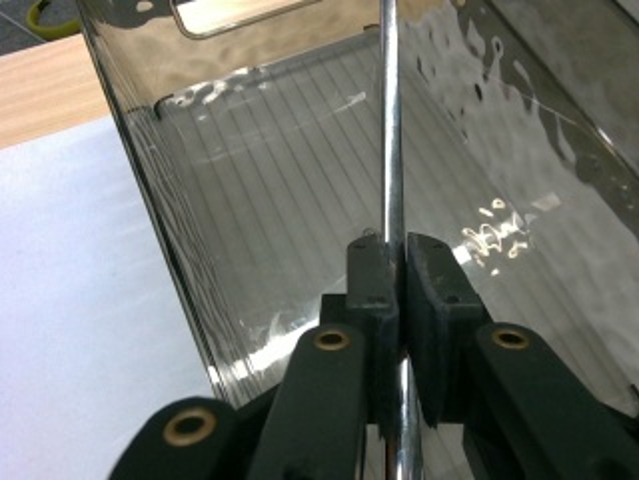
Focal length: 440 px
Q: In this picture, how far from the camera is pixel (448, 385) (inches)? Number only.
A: 2.9
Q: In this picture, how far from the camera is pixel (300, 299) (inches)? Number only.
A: 8.0
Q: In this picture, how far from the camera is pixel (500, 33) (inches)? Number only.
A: 6.8
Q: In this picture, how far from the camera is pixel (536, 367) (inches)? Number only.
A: 2.4
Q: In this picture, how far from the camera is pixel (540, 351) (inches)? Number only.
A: 2.5
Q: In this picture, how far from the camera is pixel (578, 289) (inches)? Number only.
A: 7.4
